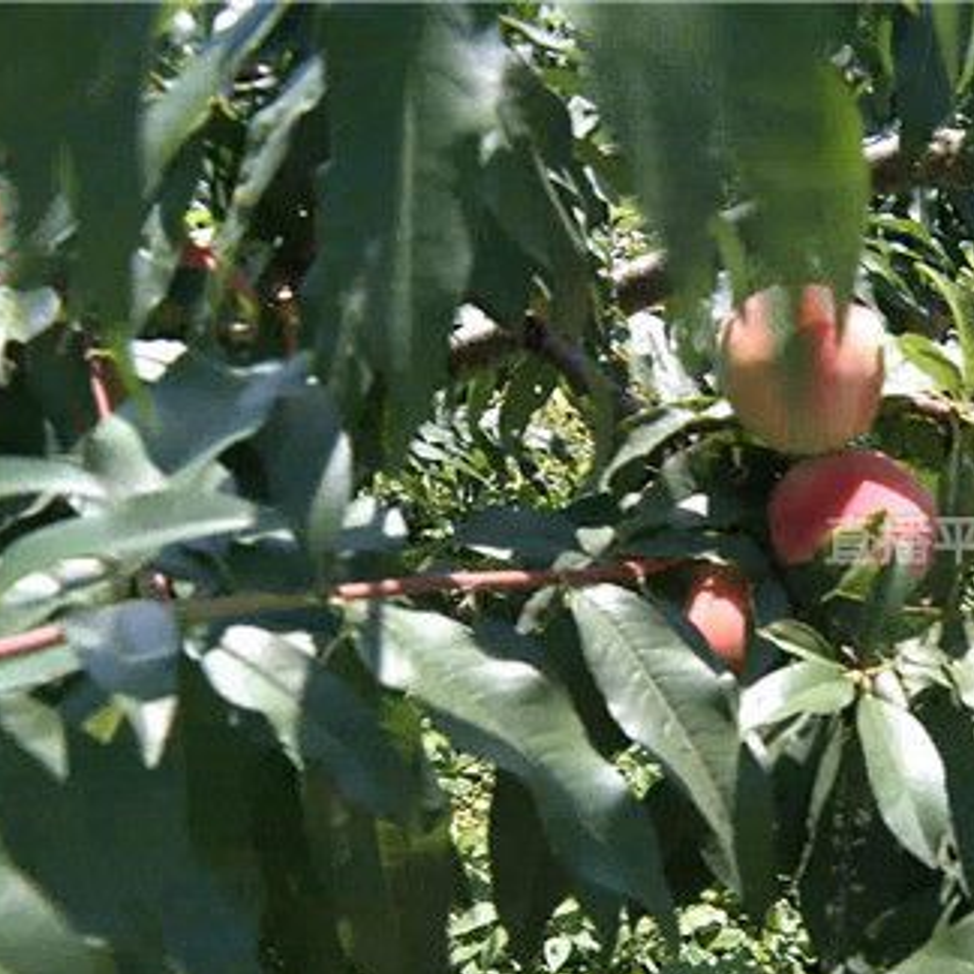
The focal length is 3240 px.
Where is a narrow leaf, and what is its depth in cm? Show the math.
Pixel: (680, 722)
Opposite edges: (596, 587), (768, 888)
Apparent size = √((768 − 596)² + (888 − 587)²) = 347 px
True size ≈ 12.9 cm
Depth = focal length × true size / apparent size = 3240 × 12.9 / 347 = 120.4 cm
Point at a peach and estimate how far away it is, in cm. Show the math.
Pixel: (852, 506)
Opposite edges: (771, 503), (936, 509)
Apparent size = √((936 − 771)² + (509 − 503)²) = 165 px
True size ≈ 6.8 cm
Depth = focal length × true size / apparent size = 3240 × 6.8 / 165 = 133.5 cm
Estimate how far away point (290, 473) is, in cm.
108.4
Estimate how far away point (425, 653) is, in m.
1.126
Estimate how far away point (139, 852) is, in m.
0.972
